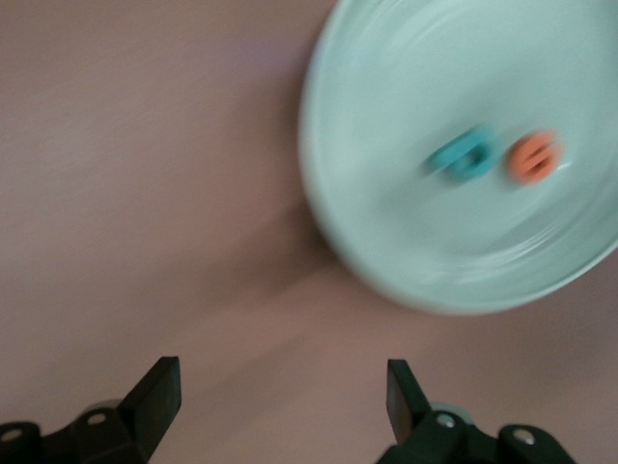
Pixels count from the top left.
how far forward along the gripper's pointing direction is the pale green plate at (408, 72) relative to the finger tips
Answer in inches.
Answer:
1.5in
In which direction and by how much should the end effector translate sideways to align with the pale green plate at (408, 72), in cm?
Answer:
Right 6.0cm
